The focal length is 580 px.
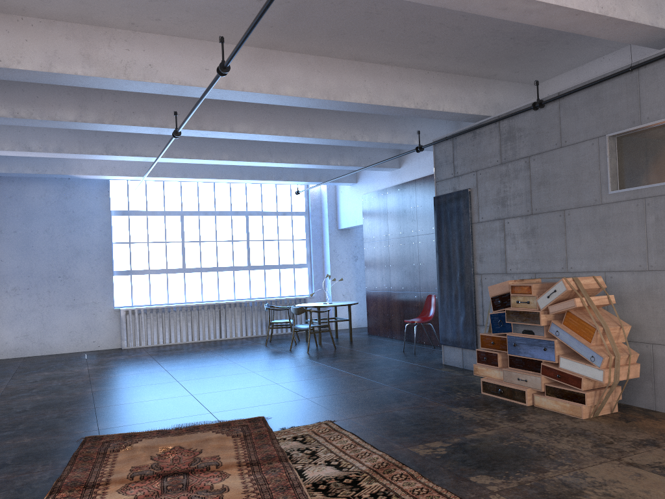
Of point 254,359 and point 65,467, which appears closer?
point 65,467

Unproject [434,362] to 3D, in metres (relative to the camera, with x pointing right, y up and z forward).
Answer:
(1.18, -1.53, 8.81)

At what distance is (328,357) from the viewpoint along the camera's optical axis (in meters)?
9.75

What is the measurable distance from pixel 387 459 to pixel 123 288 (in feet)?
32.6

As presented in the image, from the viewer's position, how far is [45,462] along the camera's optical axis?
4724 millimetres

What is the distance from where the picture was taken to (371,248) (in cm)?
1275

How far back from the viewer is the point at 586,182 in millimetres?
6106

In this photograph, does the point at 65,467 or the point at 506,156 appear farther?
the point at 506,156

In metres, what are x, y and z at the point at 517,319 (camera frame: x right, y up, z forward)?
(1.68, -0.60, 5.99)

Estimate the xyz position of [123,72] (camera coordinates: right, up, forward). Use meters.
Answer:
(-2.33, 1.89, 5.74)

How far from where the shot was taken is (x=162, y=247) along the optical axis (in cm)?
1302

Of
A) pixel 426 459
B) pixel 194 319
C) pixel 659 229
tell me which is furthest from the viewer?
pixel 194 319

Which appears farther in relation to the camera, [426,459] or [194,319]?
[194,319]

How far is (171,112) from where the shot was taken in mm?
7710

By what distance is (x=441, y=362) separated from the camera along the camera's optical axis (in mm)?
8712

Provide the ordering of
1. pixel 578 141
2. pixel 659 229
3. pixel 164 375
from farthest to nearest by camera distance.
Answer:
pixel 164 375
pixel 578 141
pixel 659 229

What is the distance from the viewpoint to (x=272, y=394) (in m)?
7.00

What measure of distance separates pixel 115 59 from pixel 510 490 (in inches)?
207

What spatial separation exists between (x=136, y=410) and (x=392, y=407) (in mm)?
2862

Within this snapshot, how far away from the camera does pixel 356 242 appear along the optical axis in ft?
48.0

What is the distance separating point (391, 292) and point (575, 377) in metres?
6.75

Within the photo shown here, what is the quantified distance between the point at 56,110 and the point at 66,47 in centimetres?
184

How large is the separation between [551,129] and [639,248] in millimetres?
1754
